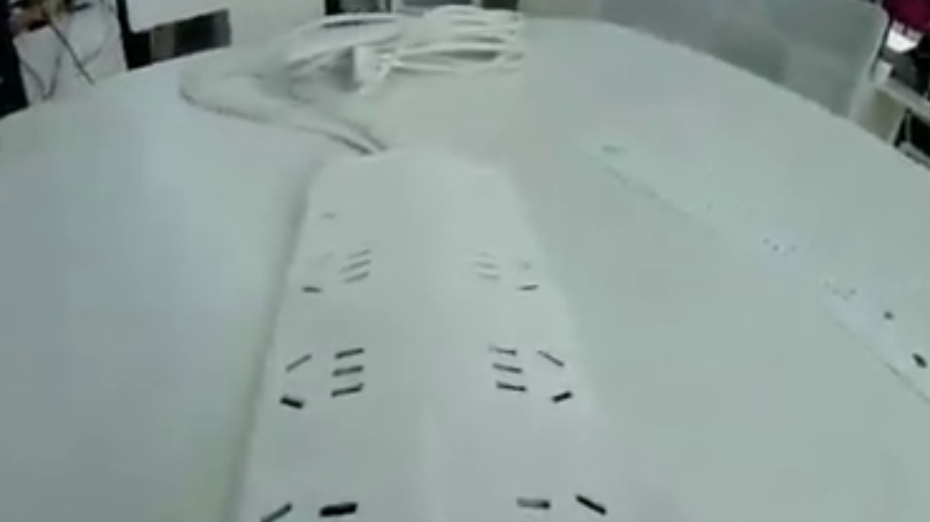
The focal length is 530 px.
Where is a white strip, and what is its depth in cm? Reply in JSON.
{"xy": [442, 460], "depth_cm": 11.5}
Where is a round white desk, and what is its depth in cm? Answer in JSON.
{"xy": [8, 397], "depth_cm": 15.7}
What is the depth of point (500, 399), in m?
0.129
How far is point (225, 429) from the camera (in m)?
0.156
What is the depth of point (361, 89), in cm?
38.1
